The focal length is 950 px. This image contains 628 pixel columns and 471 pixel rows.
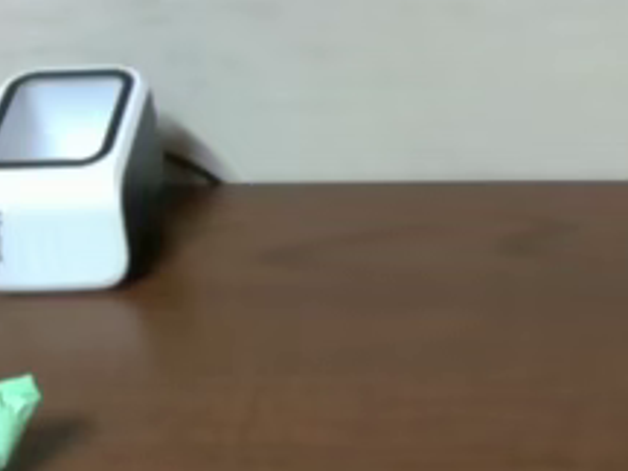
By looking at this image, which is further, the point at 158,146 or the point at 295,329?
the point at 158,146

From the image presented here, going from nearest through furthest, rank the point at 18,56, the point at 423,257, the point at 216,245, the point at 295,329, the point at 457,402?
the point at 457,402
the point at 295,329
the point at 423,257
the point at 216,245
the point at 18,56

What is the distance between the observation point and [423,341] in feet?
1.435

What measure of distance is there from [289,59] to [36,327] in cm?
21.7

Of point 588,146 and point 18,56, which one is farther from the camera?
point 18,56

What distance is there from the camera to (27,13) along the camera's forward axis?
0.613 meters

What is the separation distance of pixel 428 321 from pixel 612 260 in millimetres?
112

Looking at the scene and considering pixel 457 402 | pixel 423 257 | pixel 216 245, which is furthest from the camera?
pixel 216 245

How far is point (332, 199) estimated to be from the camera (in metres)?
0.598

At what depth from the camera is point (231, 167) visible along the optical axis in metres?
0.630

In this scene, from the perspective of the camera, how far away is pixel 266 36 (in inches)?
23.19

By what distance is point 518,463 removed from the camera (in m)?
0.350

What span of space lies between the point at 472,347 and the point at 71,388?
7.14 inches

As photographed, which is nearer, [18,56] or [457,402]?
[457,402]

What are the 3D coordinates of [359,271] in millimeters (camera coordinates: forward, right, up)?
(509, 25, -20)

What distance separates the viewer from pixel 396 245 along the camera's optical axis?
0.533 metres

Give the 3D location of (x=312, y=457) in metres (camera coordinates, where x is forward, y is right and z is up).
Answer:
(0.372, 0.000, -0.088)

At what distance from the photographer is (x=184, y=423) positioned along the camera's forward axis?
0.404 meters

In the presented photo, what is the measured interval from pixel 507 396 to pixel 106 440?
0.548 feet

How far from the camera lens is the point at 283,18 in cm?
58.3

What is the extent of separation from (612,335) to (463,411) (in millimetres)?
88

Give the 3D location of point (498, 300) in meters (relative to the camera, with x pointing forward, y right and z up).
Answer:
(0.463, 0.092, -0.033)

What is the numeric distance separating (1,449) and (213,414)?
0.272ft
